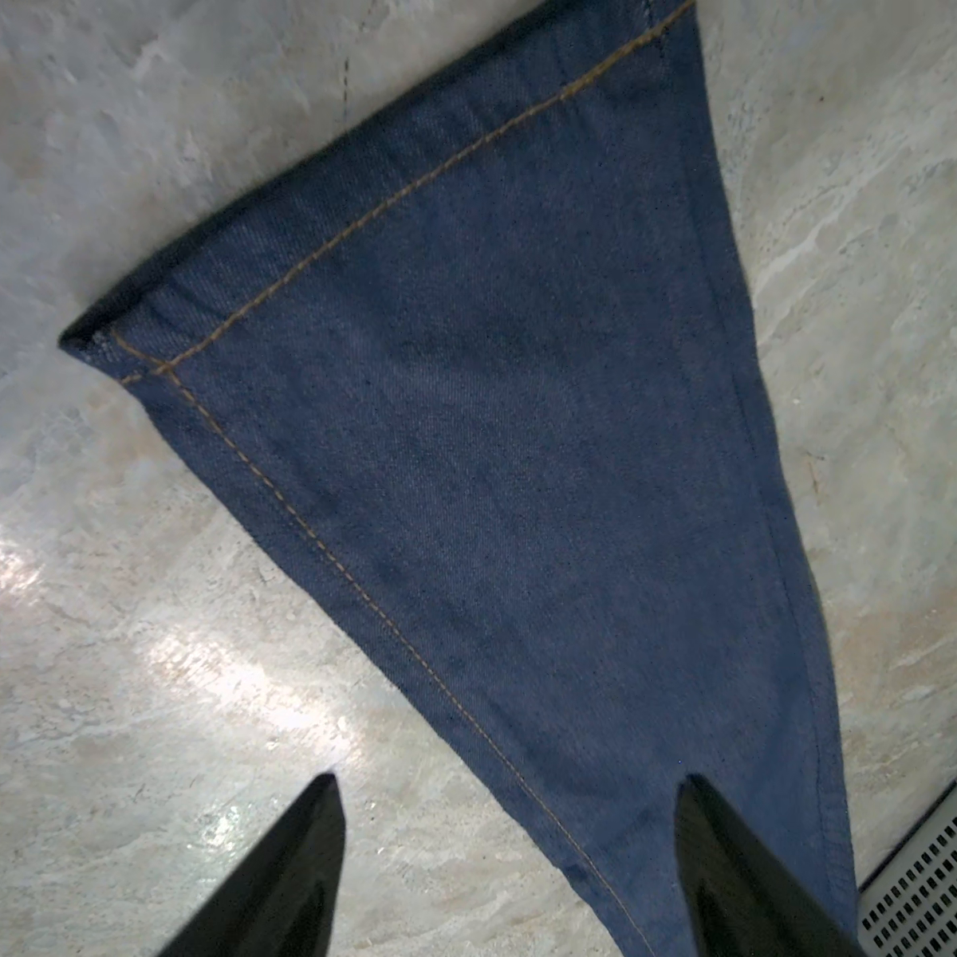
Q1. What's the vertical misalignment between the gripper heading and the denim seen at column 501, row 415, seen in the wrist cam?
A1. 3.3 centimetres up

Q2. Distance the end effector must still advance to draw level with the denim seen at column 501, row 415?
A2. about 9.2 centimetres

Q3. In the left-right direction, how far is the denim seen at column 501, row 415 from the fingers?
A3. 0.3 centimetres to the left

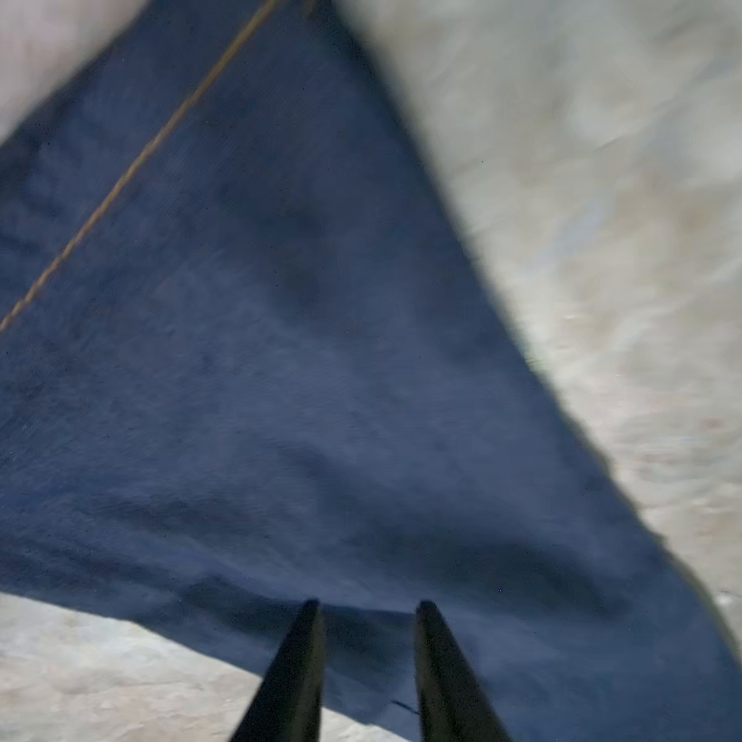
Q4. What's the vertical misalignment between the gripper heading and the denim seen at column 232, row 353, seen in the wrist cam?
A4. 3.7 centimetres up

Q5. Distance the end effector must still advance to draw level with the denim seen at column 232, row 353?
A5. about 5.3 centimetres

Q6. In the left-right direction, how far is the denim seen at column 232, row 353 from the fingers?
A6. 4.1 centimetres to the left

